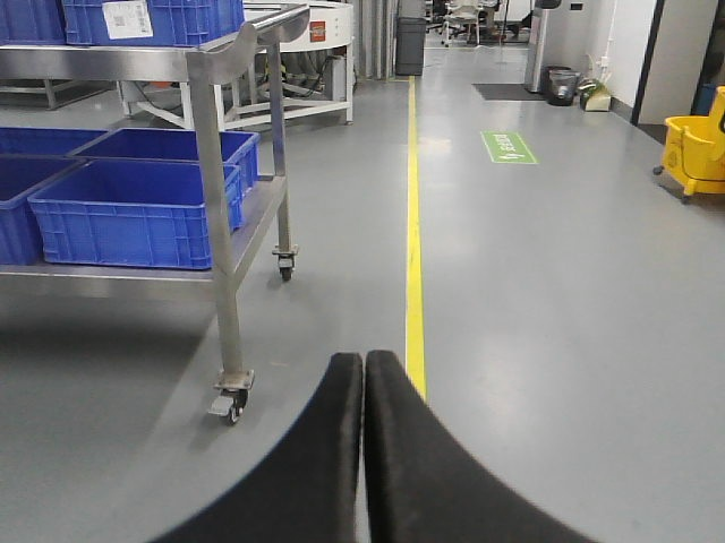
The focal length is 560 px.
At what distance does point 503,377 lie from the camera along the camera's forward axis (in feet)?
5.23

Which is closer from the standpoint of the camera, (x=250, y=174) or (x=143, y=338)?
(x=143, y=338)

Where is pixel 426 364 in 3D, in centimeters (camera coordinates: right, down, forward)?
(18.6, 32.7, 164.0)

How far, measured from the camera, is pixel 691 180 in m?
2.75

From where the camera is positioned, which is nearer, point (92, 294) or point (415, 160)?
point (92, 294)

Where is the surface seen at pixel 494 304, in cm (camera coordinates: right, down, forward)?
(45.5, 17.8, 194.0)

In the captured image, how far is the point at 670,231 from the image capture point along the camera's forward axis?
2518 mm

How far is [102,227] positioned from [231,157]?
1.382ft

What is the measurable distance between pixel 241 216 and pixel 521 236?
4.398 ft

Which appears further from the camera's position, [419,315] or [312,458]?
[419,315]

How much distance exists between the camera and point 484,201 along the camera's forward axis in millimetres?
2816

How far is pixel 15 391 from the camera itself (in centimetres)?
140.9

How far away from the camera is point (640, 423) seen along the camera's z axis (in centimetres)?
143.8

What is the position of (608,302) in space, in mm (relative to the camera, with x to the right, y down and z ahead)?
(855, 171, 1963)

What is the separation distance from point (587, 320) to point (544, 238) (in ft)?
2.11

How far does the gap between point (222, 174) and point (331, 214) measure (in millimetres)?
1464

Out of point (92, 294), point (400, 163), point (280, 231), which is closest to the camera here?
point (92, 294)

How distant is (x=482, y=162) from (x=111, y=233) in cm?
250.0

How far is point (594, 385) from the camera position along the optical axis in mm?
1567

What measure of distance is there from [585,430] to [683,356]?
505 millimetres

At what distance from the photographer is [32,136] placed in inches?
71.89

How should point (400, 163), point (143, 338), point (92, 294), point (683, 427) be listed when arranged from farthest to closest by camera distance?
point (400, 163) → point (143, 338) → point (683, 427) → point (92, 294)

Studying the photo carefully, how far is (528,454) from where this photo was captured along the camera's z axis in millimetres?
1341
